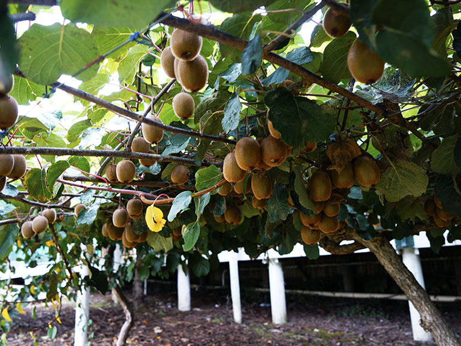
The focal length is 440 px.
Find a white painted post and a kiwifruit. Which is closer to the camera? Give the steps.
White painted post: at (418, 274), depth ≈ 351.3 cm
Kiwifruit: at (364, 63), depth ≈ 63.6 cm
Depths: 63.6 < 351.3
Closer to the camera: kiwifruit
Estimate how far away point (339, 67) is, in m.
0.855
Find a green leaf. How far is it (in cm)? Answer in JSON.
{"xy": [56, 52], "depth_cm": 64.5}
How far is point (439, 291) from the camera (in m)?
4.492
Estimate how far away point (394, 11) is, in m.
0.459
